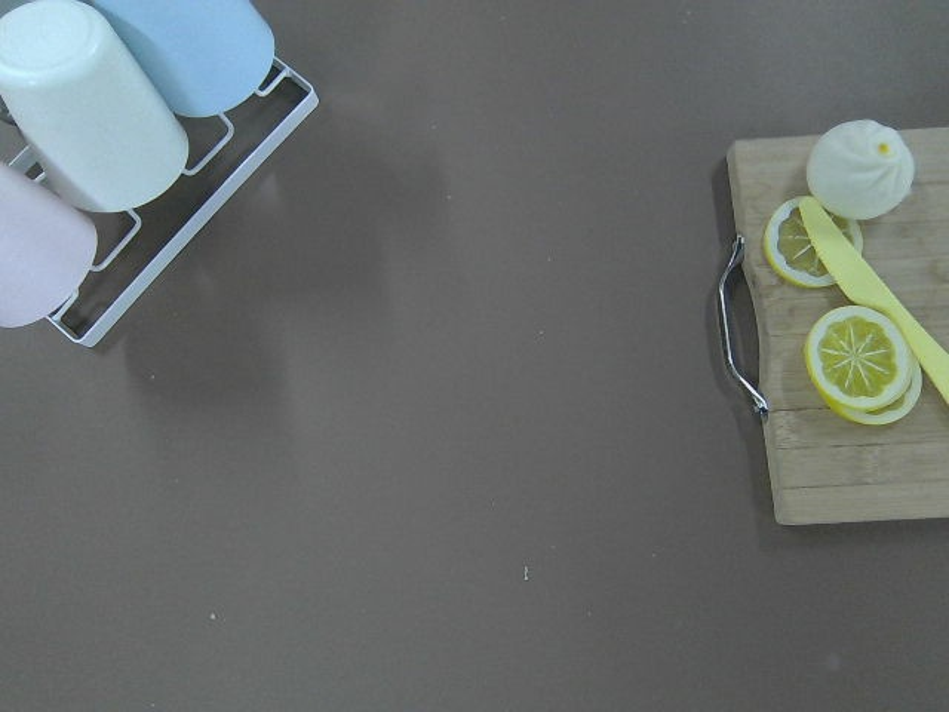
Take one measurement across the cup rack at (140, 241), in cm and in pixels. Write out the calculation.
Actual size ≈ 23.1 cm
Edge pixels: (52, 324), (289, 66)
Size in pixels = sqrt((289 - 52)^2 + (324 - 66)^2) = 350 px
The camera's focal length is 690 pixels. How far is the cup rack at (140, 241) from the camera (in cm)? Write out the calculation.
Distance = focal length * actual size / size in pixels = 690 * 23.1 / 350 = 45.5 cm
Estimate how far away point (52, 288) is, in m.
0.350
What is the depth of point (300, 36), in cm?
48.4
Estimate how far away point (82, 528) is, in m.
0.418
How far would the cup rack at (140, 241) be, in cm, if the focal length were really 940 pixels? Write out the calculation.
Distance = focal length * actual size / size in pixels = 940 * 23.1 / 350 = 62.0 cm
